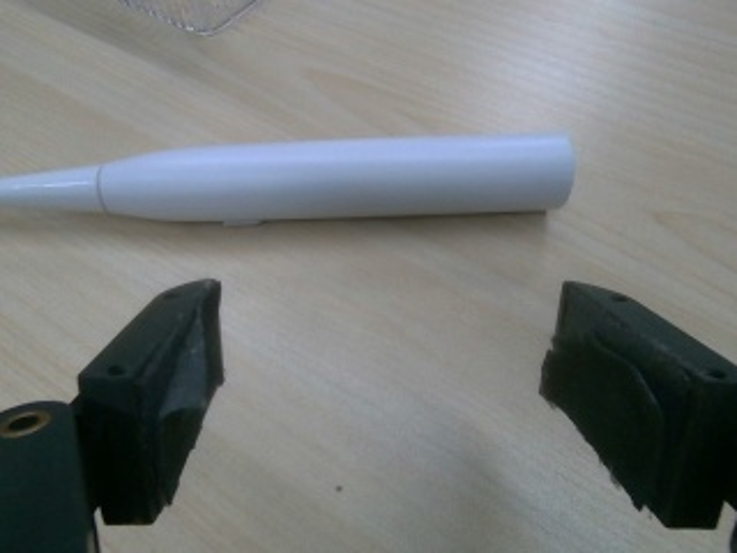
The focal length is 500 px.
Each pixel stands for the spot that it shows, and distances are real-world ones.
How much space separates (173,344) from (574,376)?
0.229 feet

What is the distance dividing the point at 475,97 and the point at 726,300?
114mm

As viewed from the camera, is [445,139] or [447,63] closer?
[445,139]

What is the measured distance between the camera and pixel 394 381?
145 millimetres

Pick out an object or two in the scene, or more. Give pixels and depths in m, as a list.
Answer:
- toothbrush (233, 178): 0.157 m

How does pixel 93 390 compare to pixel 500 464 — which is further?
pixel 500 464

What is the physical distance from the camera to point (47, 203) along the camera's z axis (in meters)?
0.160

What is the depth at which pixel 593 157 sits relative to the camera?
19.1 cm

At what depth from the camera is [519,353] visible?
0.150m

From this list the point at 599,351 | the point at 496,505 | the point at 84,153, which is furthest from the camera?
the point at 84,153

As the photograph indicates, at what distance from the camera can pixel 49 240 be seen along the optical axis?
0.538ft

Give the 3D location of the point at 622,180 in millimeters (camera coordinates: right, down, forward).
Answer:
(92, -35, 186)

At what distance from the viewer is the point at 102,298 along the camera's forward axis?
154mm

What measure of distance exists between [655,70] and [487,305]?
5.59 inches

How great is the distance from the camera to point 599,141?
196 millimetres

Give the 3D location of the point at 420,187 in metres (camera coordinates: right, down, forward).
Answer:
(0.016, -0.028, 0.160)

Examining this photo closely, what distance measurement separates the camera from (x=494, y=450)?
13.6cm

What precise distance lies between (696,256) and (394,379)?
110 mm
